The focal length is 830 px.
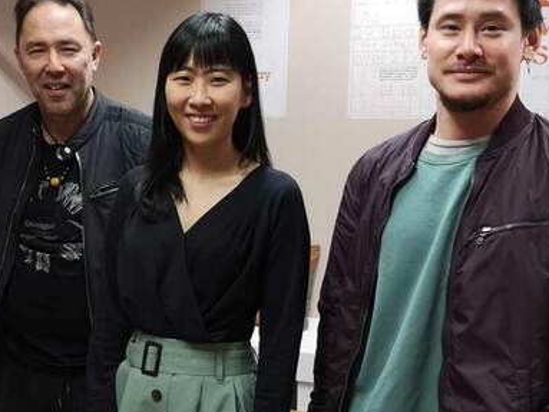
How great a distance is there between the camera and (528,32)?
127 cm

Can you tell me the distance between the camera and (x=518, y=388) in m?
1.17

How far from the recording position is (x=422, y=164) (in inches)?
52.5

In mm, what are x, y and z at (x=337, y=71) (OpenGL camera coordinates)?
(258, 558, -3497)

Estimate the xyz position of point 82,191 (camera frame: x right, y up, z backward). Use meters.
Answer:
(-0.38, 0.03, -1.62)

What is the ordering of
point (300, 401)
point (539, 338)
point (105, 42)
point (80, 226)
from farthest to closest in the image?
point (105, 42), point (300, 401), point (80, 226), point (539, 338)

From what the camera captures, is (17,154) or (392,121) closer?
(17,154)

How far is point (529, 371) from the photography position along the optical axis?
1.17 m

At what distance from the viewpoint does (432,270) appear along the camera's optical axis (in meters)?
1.24

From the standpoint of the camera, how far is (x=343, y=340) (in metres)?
1.36

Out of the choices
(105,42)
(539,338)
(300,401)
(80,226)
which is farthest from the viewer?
(105,42)

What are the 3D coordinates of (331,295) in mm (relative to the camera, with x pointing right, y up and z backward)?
(96, -150, -1410)

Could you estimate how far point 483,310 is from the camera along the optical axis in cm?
118

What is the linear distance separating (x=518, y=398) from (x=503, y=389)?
2 cm

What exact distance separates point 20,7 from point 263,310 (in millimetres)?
814

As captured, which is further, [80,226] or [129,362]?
[80,226]

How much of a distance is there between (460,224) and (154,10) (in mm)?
2733

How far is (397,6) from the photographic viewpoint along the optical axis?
3400 mm

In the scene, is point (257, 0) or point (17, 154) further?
point (257, 0)

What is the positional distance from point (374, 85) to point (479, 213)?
2303 millimetres

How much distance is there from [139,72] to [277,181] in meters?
2.52

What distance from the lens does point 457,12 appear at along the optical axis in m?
1.23

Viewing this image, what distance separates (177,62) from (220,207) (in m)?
0.25
